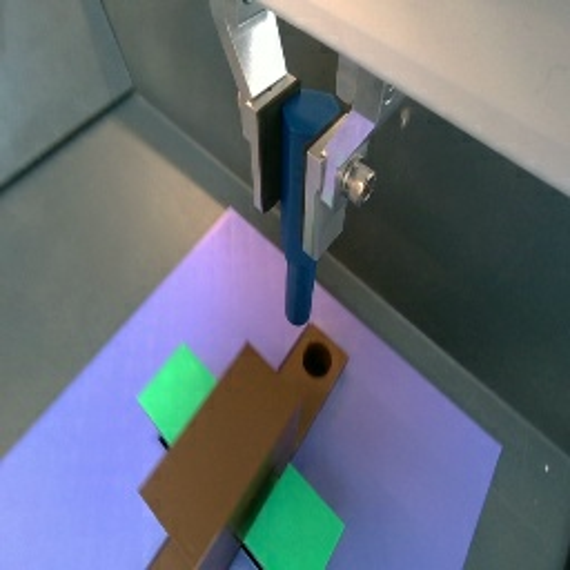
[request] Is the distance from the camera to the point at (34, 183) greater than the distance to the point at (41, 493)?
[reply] Yes
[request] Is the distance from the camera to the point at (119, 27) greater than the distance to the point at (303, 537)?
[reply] Yes
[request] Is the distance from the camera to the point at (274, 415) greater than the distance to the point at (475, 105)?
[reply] Yes
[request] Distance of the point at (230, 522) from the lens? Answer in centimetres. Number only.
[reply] 12.6
